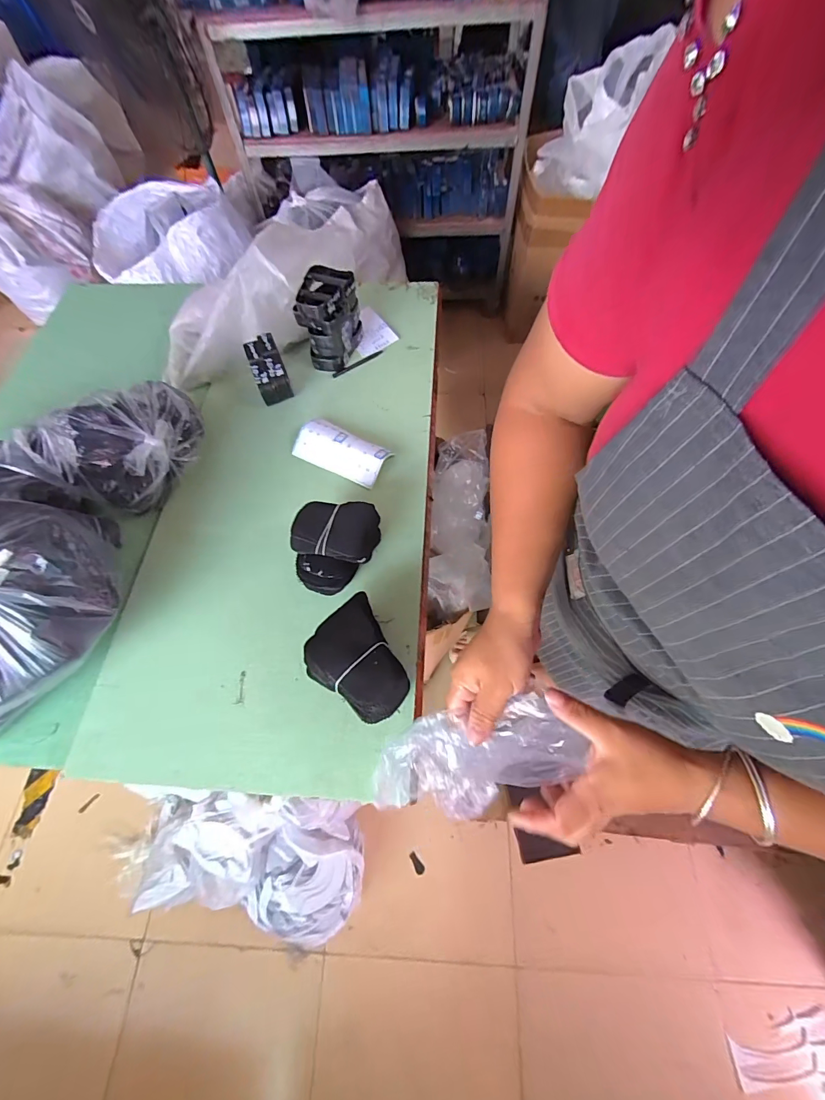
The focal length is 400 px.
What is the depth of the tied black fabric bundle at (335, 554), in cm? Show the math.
Edges: (331, 503), (331, 596)
Actual span ≈ 16.1 cm
Span in pixels = 596 − 503 = 93 px
Distance = focal length × actual span ÷ span in pixels = 400 × 16.1 ÷ 93 = 69.2 cm
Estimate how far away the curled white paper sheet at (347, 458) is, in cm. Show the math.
Edges: (298, 433), (380, 470)
Actual span ≈ 18.7 cm
Span in pixels = √((380 − 298)² + (470 − 433)²) = 90 px
Distance = focal length × actual span ÷ span in pixels = 400 × 18.7 ÷ 90 = 83.1 cm
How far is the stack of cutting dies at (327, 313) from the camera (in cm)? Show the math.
Edges: (318, 265), (334, 374)
Actual span ≈ 25.1 cm
Span in pixels = √((334 − 318)² + (374 − 265)²) = 110 px
Distance = focal length × actual span ÷ span in pixels = 400 × 25.1 ÷ 110 = 91.3 cm
